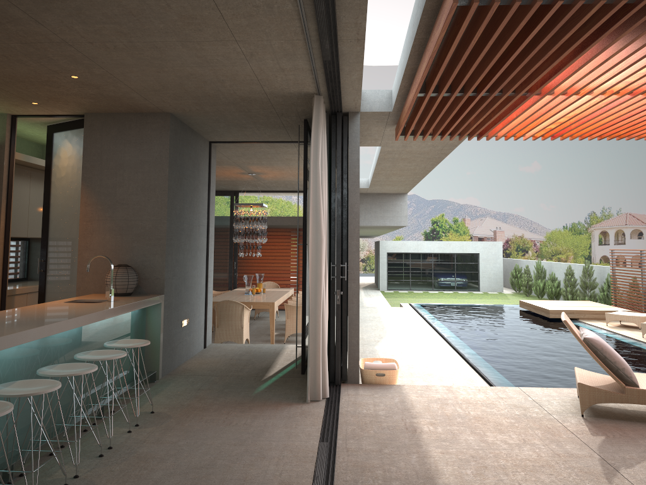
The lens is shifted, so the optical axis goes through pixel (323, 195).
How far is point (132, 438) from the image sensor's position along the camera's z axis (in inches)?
165

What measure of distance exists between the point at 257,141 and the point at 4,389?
5287mm

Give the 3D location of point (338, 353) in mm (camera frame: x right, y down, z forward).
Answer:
(162, 1659, 5849)

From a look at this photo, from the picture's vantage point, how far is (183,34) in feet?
13.1

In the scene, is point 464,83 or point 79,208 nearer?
point 464,83

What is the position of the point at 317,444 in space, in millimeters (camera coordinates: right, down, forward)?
(-39, 1824, 4084)

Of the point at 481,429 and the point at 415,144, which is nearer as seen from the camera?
the point at 481,429

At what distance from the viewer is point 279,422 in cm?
459

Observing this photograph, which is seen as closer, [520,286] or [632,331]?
[632,331]

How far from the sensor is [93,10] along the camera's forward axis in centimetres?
360

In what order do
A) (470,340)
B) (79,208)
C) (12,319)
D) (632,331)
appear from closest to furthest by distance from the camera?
(12,319) < (79,208) < (470,340) < (632,331)

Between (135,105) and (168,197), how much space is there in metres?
1.08

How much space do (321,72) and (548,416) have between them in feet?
11.8

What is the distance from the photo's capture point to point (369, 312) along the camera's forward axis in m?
15.0

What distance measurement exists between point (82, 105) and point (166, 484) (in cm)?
418

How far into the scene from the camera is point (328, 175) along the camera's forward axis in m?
6.22

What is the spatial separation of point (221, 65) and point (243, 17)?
1.06 metres

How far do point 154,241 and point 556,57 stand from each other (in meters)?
4.47

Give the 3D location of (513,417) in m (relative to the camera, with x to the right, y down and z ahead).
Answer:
(1.66, 1.93, 4.86)

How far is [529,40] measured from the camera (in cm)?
353

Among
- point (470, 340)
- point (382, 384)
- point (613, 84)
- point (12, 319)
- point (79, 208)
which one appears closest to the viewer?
point (12, 319)

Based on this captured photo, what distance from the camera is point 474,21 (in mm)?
3478

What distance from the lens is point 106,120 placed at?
6.39 meters
